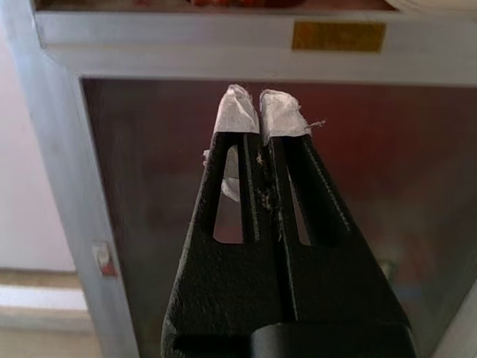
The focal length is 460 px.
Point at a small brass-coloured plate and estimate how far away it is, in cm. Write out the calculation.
Position in the image: (338, 35)
Opposite edges: (292, 35), (386, 36)
Size in the image = sqrt((386 - 292)**2 + (36 - 35)**2) = 94 px
True size ~ 9.6 cm
Distance from the camera = focal length * true size / size in the image = 460 * 9.6 / 94 = 47.0 cm
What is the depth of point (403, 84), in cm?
49.1
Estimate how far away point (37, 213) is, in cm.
99.8
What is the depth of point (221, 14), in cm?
46.0
